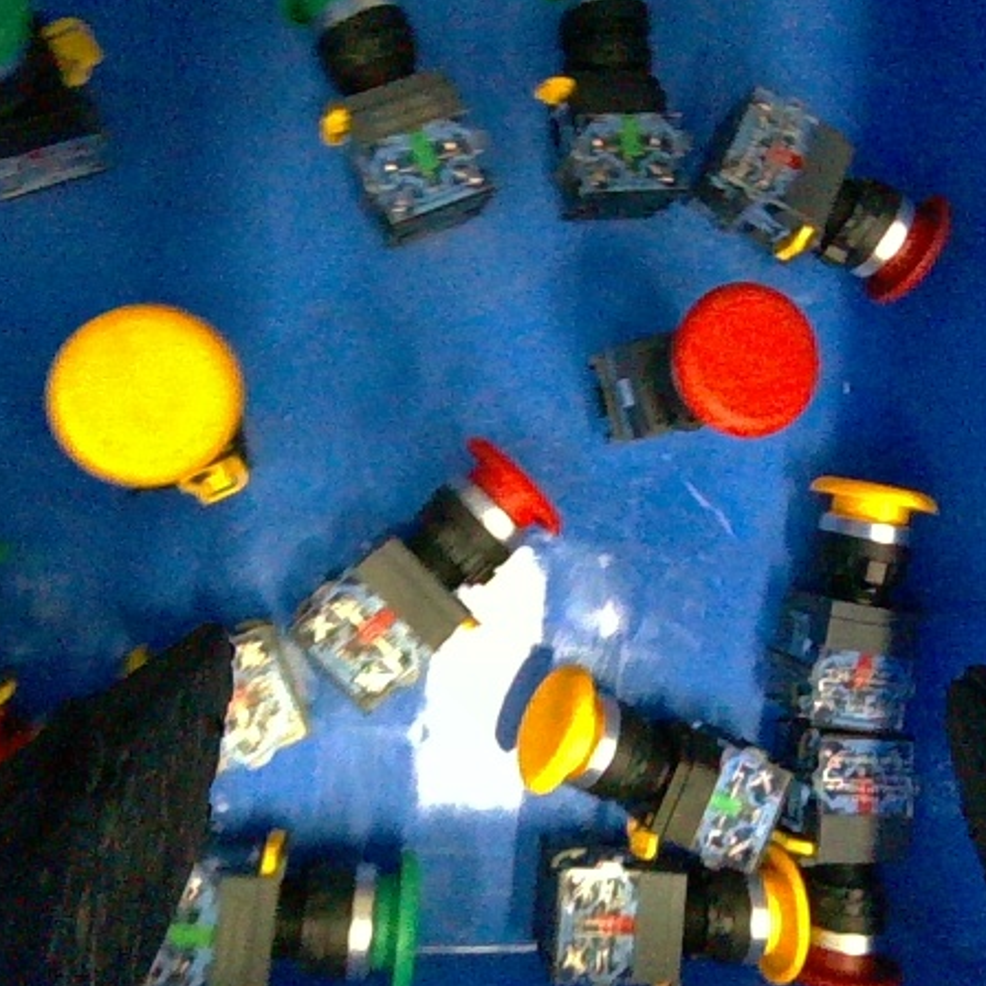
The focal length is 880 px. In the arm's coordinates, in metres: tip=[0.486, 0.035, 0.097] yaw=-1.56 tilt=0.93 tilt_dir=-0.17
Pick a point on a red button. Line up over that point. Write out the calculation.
Red button: pixel (742, 346)
Where the gripper would land: (399, 765)
Offset right in the image ≈ 0.067 m
Offset up in the image ≈ 0.094 m
Image right, in the arm's axes = (cos(yaw), sin(yaw)) = (cos(-1.56), sin(-1.56)) = (0.011, -1.000)
Image up, in the arm's axes = (-sin(yaw), cos(yaw)) = (1.000, 0.011)
Move = offset right × image right + offset up × image up = 0.067 × (0.011, -1.000) + 0.094 × (1.000, 0.011) = (0.095, -0.066) m
Goal = tip + move = (0.486, 0.035) + (0.095, -0.066) = (0.581, -0.031) m
Distance to move = √(0.095² + (-0.066)²) = 0.116 m
Lined up before moving (within 0.02 m)? 0.116 ≥ 0.02, so no
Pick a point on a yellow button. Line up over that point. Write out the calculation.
Yellow button: pixel (146, 379)
Where the gripper would land: (399, 765)
Offset right in the image ≈ -0.068 m
Offset up in the image ≈ 0.070 m
Image right, in the arm's axes = (cos(yaw), sin(yaw)) = (cos(-1.56), sin(-1.56)) = (0.011, -1.000)
Image up, in the arm's axes = (-sin(yaw), cos(yaw)) = (1.000, 0.011)
Move = offset right × image right + offset up × image up = -0.068 × (0.011, -1.000) + 0.070 × (1.000, 0.011) = (0.069, 0.069) m
Goal = tip + move = (0.486, 0.035) + (0.069, 0.069) = (0.555, 0.104) m
Distance to move = √(0.069² + 0.069²) = 0.098 m
Lined up before moving (within 0.02 m)? 0.098 ≥ 0.02, so no
